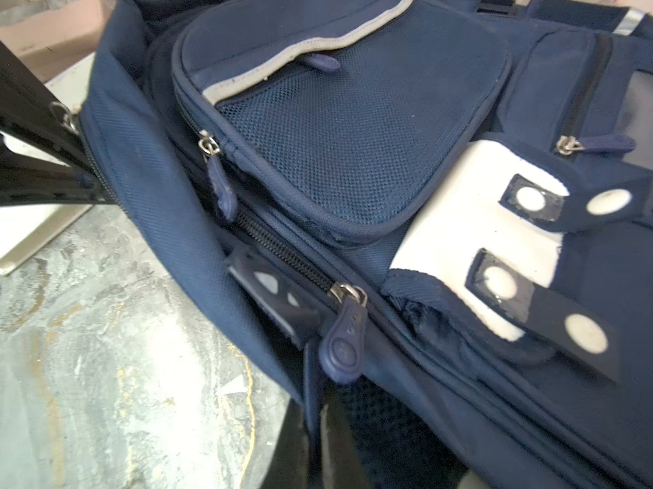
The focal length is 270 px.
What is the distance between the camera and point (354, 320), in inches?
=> 3.6 in
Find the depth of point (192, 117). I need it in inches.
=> 4.9 in
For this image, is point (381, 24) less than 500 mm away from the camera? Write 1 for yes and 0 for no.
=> 1
